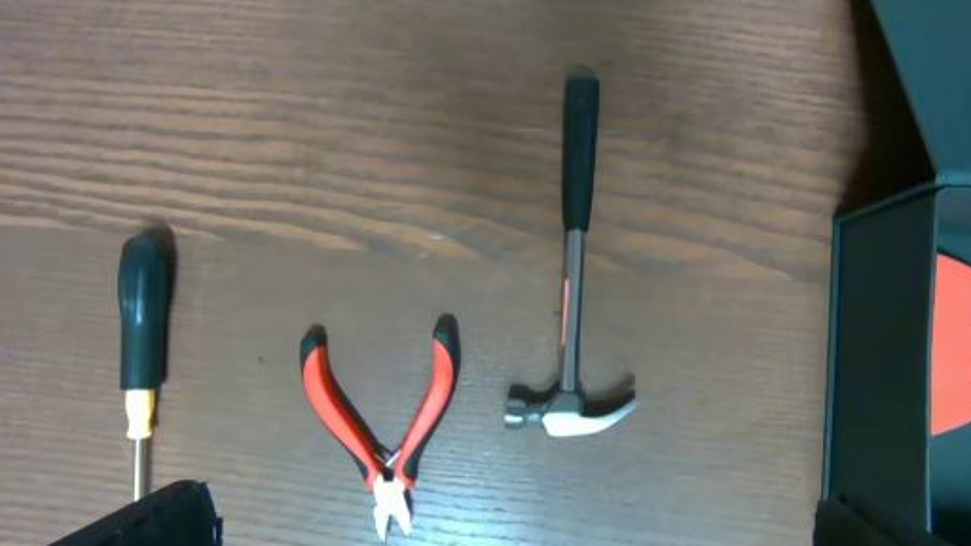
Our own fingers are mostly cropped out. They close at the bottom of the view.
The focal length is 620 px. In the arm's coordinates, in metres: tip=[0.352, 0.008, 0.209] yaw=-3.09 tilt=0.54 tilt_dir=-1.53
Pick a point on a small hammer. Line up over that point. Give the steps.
Small hammer: at (569, 304)
Spot straight below the gripper: (512, 407)
Error right in the image ≈ 0.028 m
Error up in the image ≈ 0.052 m
Image right, in the arm's axes = (cos(yaw), sin(yaw)) = (cos(-3.09), sin(-3.09)) = (-0.999, -0.052)
Image up, in the arm's axes = (-sin(yaw), cos(yaw)) = (0.052, -0.999)
Move = error right * image right + error up * image up = 0.028 * (-0.999, -0.052) + 0.052 * (0.052, -0.999) = (-0.025, -0.053) m
Goal = tip + move = (0.352, 0.008) + (-0.025, -0.053) = (0.327, -0.045) m
Length of the move = sqrt((-0.025)^2 + (-0.053)^2) = 0.059 m
Lined up before the move (within 0.02 m)? 0.059 >= 0.02, so no
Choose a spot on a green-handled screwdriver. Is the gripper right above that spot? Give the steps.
Green-handled screwdriver: at (143, 342)
Spot straight below the gripper: (512, 407)
Error right in the image ≈ -0.184 m
Error up in the image ≈ 0.031 m
Image right, in the arm's axes = (cos(yaw), sin(yaw)) = (cos(-3.09), sin(-3.09)) = (-0.999, -0.052)
Image up, in the arm's axes = (-sin(yaw), cos(yaw)) = (0.052, -0.999)
Move = error right * image right + error up * image up = -0.184 * (-0.999, -0.052) + 0.031 * (0.052, -0.999) = (0.185, -0.021) m
Goal = tip + move = (0.352, 0.008) + (0.185, -0.021) = (0.537, -0.013) m
Length of the move = sqrt(0.185^2 + (-0.021)^2) = 0.186 m
Lined up (within 0.02 m)? 0.186 >= 0.02, so no
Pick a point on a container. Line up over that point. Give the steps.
Container: at (884, 342)
Spot straight below the gripper: (512, 407)
Error right in the image ≈ 0.161 m
Error up in the image ≈ 0.033 m
Image right, in the arm's axes = (cos(yaw), sin(yaw)) = (cos(-3.09), sin(-3.09)) = (-0.999, -0.052)
Image up, in the arm's axes = (-sin(yaw), cos(yaw)) = (0.052, -0.999)
Move = error right * image right + error up * image up = 0.161 * (-0.999, -0.052) + 0.033 * (0.052, -0.999) = (-0.159, -0.041) m
Goal = tip + move = (0.352, 0.008) + (-0.159, -0.041) = (0.193, -0.033) m
Length of the move = sqrt((-0.159)^2 + (-0.041)^2) = 0.164 m
Lined up before the move (within 0.02 m)? 0.164 >= 0.02, so no
